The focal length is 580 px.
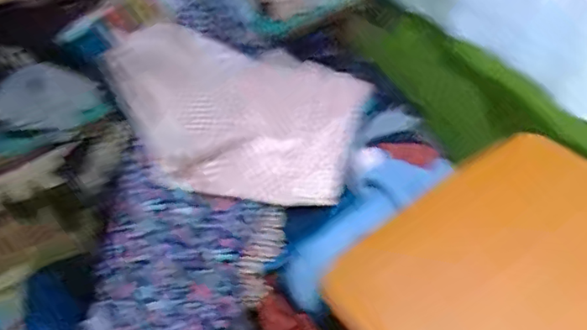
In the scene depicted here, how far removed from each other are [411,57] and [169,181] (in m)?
0.711

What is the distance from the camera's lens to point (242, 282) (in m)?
1.062

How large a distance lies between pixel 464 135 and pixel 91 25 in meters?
0.972

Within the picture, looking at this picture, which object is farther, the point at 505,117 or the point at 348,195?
the point at 505,117

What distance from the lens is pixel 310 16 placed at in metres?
1.410

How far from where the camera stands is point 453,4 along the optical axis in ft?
5.811

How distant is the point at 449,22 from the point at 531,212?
121.5 cm

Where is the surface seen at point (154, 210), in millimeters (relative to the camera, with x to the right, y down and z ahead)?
(-274, 90, 1147)

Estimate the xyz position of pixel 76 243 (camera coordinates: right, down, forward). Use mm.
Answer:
(-545, 197, 1462)

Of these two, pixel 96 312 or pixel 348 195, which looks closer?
pixel 348 195

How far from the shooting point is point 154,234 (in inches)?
45.43

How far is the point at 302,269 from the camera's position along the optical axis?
1026mm

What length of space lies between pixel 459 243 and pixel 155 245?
2.092ft

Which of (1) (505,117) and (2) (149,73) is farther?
(1) (505,117)

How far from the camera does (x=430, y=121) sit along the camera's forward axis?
155.4 cm

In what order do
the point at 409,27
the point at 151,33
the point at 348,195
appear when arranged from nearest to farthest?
the point at 348,195, the point at 151,33, the point at 409,27

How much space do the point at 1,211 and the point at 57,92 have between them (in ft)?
1.519

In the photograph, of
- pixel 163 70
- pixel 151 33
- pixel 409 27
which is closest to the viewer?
pixel 151 33

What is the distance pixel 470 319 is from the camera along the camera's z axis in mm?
777

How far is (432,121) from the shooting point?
156.1 cm

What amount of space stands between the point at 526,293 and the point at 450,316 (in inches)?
4.08

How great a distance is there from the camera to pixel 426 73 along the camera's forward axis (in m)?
1.493

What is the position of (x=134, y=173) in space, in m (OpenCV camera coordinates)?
(-0.316, 0.017, 1.153)
